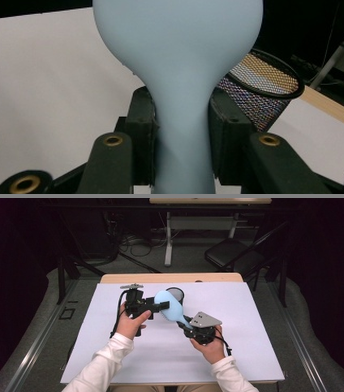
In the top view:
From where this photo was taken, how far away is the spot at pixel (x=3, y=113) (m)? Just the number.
0.247

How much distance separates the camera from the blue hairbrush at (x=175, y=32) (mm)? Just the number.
73

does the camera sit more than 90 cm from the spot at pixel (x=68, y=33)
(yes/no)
no

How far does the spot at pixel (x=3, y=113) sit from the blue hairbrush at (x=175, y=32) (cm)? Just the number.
26.0

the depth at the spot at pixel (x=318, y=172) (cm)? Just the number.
27.8

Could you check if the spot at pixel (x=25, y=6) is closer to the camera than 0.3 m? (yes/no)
no

